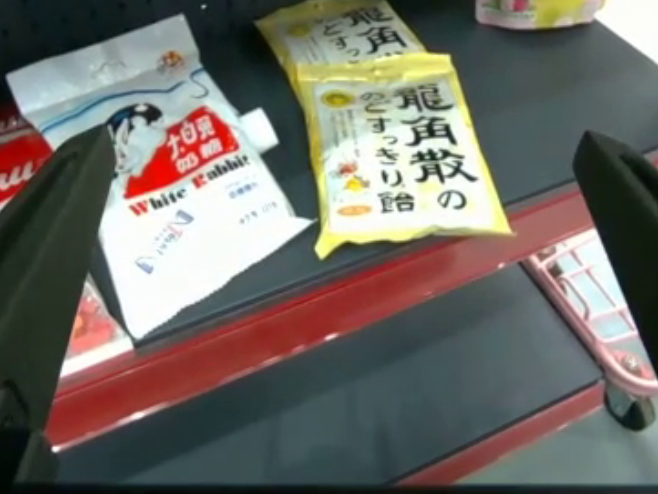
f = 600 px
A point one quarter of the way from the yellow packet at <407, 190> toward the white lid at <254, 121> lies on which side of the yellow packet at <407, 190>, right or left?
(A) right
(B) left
B
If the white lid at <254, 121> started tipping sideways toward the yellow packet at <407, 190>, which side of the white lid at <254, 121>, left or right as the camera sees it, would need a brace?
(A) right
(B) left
A
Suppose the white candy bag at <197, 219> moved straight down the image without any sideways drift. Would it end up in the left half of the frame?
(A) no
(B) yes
B
